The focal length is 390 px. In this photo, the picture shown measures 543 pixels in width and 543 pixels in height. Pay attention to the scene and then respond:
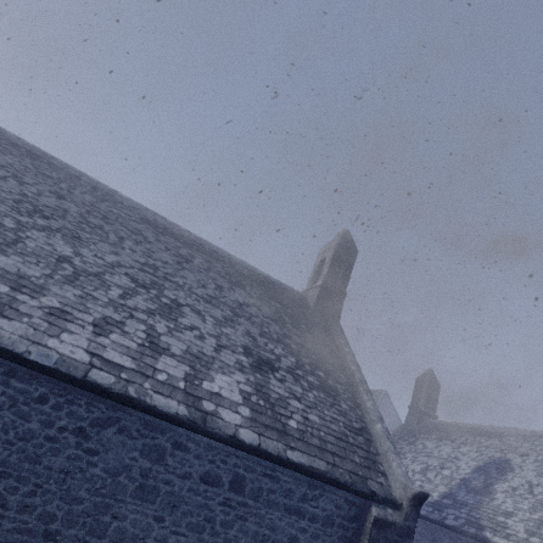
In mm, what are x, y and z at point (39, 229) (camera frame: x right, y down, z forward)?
(-5652, -1040, 10183)

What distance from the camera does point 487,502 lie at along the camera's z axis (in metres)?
17.2

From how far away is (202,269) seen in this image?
13.4 m

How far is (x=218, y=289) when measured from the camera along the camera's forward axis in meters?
12.8

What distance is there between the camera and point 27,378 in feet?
23.2

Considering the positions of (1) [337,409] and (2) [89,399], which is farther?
(1) [337,409]

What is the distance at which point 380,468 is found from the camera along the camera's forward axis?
31.7ft

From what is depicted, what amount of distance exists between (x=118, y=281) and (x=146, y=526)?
5.40 m

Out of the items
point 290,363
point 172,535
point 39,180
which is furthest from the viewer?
point 39,180

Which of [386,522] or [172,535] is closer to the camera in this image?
[172,535]

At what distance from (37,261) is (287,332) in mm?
7253

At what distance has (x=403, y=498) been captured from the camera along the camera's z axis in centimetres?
891

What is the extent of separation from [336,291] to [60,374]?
452 inches

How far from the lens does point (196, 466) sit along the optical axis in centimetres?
770

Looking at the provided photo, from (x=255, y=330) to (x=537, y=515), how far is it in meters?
14.3

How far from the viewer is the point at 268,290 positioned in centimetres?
1511

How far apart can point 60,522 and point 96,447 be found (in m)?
1.14

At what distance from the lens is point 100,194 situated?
14250mm

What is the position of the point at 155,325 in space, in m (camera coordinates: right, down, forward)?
(-2.68, 1.27, 9.51)

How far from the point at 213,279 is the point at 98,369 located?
603cm

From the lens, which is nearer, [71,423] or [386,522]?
[71,423]

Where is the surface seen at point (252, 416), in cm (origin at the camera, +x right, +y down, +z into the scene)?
(-37, 319, 871)

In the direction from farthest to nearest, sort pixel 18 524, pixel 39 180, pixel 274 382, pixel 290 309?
pixel 290 309, pixel 39 180, pixel 274 382, pixel 18 524
